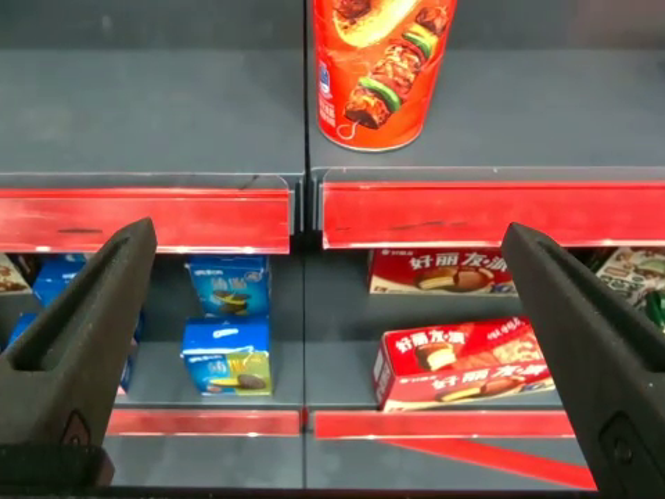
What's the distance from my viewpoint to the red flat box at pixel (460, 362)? approximately 20.2 in
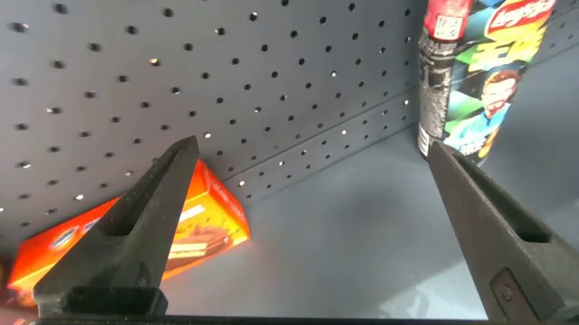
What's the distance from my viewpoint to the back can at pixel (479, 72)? approximately 8.7 in
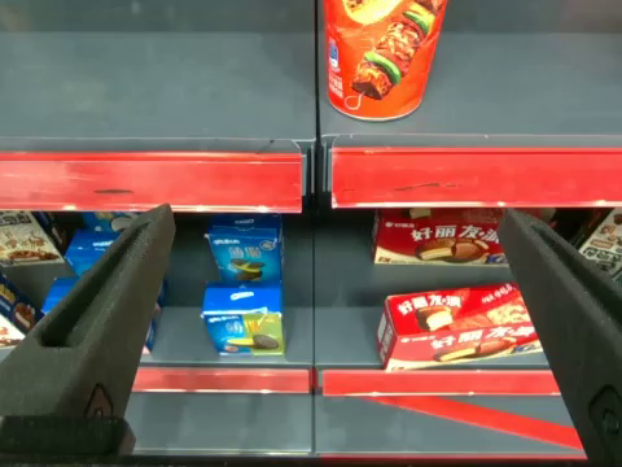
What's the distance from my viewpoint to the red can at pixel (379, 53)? approximately 11.2 in
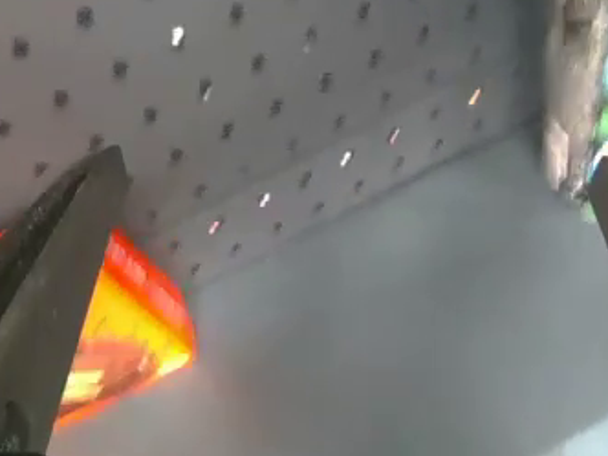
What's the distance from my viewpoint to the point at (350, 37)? approximately 10.1 in
